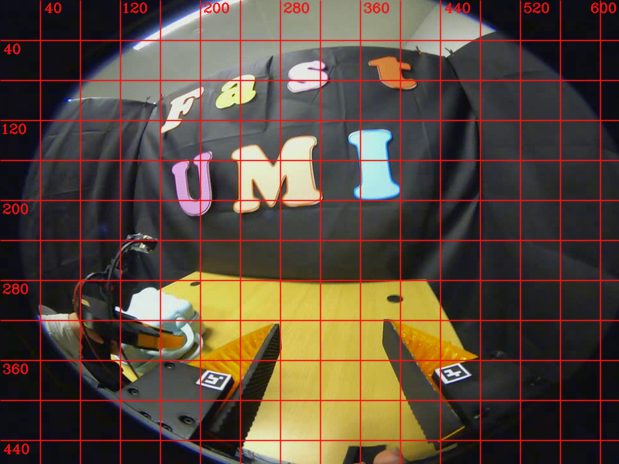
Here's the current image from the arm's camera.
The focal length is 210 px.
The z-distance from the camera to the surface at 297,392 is 11.3 inches.
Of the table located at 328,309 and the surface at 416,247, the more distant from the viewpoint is the surface at 416,247.
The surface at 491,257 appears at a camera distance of 22.3 inches.
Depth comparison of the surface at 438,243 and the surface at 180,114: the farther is the surface at 180,114.
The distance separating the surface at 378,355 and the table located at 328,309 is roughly 9.8 inches.
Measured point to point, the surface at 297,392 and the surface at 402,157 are 33.7 inches apart.
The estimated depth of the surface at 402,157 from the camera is 26.1 inches.
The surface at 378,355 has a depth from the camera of 14.7 inches.
